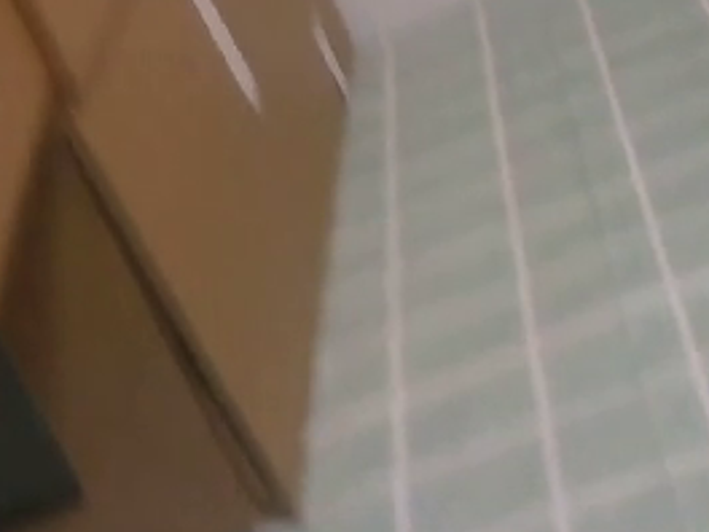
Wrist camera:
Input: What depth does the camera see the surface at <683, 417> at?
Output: About 467 mm
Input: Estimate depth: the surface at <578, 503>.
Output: About 457 mm
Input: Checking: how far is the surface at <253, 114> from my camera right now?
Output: About 607 mm
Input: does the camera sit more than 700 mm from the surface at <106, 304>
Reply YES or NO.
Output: NO
